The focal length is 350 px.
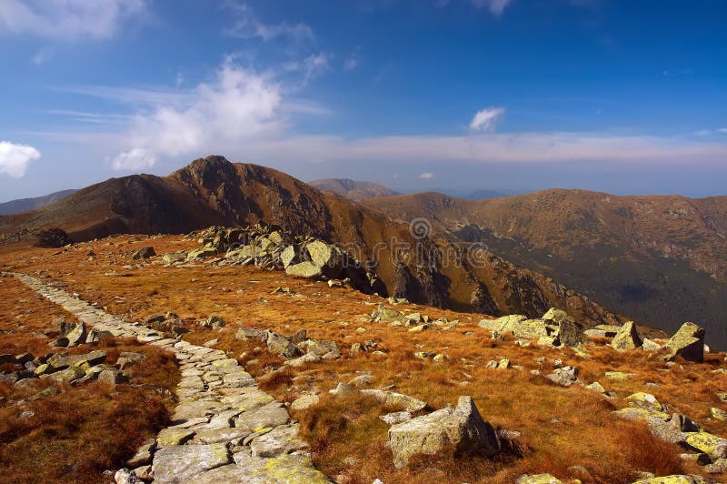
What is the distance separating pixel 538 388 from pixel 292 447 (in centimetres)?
1106

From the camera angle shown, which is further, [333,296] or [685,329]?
[333,296]

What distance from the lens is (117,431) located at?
10.8 meters

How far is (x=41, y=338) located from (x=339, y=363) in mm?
18866

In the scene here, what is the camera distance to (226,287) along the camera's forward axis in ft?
150

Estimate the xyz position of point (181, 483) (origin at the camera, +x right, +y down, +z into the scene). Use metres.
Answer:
(-4.54, 6.01, 8.84)

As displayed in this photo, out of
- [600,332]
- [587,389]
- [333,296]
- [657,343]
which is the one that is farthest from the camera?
[333,296]

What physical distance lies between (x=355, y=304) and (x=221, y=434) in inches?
1153

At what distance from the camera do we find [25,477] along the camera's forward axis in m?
8.54

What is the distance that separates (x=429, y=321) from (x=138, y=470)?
26453 mm

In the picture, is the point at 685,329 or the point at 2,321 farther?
the point at 2,321

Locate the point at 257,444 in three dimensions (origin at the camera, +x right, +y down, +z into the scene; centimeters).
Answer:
(-316, 604, 1060)

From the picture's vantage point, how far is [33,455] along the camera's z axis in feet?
30.9

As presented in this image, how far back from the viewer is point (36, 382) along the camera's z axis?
1397 cm

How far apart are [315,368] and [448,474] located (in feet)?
32.7

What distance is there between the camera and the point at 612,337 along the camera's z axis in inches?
1107

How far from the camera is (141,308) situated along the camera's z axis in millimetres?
32750

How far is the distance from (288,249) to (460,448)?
173 ft

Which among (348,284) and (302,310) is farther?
(348,284)

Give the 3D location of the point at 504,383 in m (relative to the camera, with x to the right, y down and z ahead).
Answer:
(6.48, 6.48, 16.27)

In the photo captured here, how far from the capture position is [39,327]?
2566cm

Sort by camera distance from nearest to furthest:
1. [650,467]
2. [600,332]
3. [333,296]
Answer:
[650,467] → [600,332] → [333,296]

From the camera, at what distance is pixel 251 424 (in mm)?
12023
